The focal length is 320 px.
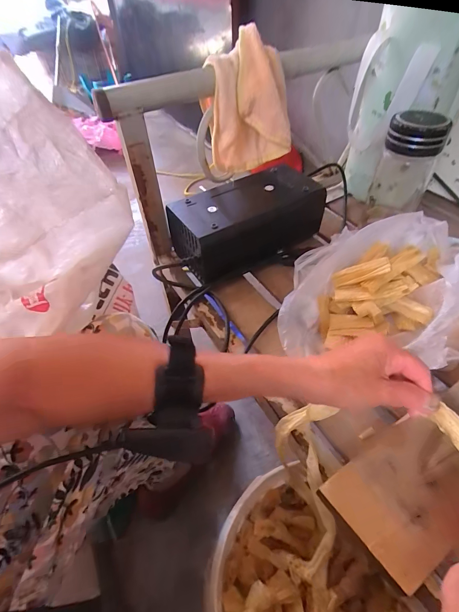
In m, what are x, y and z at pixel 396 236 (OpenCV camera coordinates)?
(0.229, -0.095, 0.439)

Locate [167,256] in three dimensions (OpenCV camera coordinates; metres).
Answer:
(-0.101, -0.081, 0.522)

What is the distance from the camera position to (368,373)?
0.242 metres

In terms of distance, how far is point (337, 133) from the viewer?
1.892ft

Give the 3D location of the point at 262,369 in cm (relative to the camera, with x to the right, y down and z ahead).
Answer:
(2.6, 4.9, 24.6)

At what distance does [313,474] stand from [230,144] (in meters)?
0.389

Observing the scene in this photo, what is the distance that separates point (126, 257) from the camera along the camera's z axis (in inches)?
47.76

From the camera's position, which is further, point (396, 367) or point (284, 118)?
point (284, 118)

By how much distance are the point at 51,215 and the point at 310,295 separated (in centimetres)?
29.0

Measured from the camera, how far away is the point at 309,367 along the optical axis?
246mm

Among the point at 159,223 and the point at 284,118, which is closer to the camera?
the point at 284,118

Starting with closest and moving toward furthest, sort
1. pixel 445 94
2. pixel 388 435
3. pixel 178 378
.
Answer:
pixel 178 378
pixel 388 435
pixel 445 94

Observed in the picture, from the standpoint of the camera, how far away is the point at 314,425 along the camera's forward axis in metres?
0.318

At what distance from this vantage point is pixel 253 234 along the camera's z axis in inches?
16.87

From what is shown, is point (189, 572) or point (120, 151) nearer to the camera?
point (189, 572)

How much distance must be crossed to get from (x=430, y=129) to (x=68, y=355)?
0.428 meters

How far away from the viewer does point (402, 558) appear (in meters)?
0.236

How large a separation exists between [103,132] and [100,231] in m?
1.651

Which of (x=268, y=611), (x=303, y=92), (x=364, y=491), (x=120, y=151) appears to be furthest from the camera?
(x=120, y=151)

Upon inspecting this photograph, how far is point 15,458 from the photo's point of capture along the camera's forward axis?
0.260m

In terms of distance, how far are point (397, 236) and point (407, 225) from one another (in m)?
0.018

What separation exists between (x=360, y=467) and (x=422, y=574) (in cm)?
7.5

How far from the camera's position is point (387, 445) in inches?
11.38
